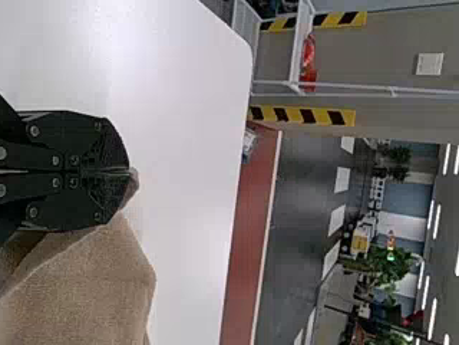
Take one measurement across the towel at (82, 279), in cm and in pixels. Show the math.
Actual span ≈ 12.9 cm
Edges: (10, 279), (155, 279)
Span in pixels = 155 − 10 = 145 px
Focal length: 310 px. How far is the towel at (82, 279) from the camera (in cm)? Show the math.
Distance from the camera = focal length × actual span ÷ span in pixels = 310 × 12.9 ÷ 145 = 27.6 cm
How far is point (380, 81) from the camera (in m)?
1.894
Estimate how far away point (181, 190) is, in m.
0.455
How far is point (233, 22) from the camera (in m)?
1.921
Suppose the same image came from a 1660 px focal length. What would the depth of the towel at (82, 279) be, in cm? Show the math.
Distance from the camera = focal length × actual span ÷ span in pixels = 1660 × 12.9 ÷ 145 = 147.7 cm
